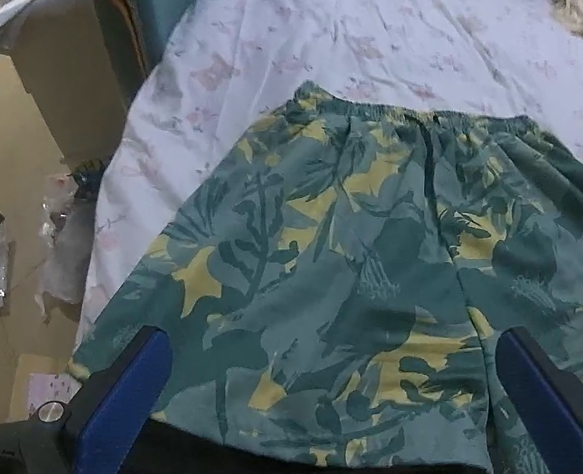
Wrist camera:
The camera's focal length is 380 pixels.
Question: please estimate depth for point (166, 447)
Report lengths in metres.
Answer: 0.202

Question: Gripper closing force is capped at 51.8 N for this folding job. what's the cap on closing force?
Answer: The closing force is capped at 51.8 N.

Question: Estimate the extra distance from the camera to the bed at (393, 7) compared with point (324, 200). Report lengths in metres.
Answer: 0.272

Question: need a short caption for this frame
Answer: Green and yellow patterned garment laid out on a floral sheet, seen from a gripper camera.

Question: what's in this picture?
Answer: A dark green garment with yellowish patches and a gathered edge lies flat on a pale floral sheet, with two bluish gripper fingertips at the bottom corners and some clear plastic off to the left.

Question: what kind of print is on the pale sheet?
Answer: faint floral print

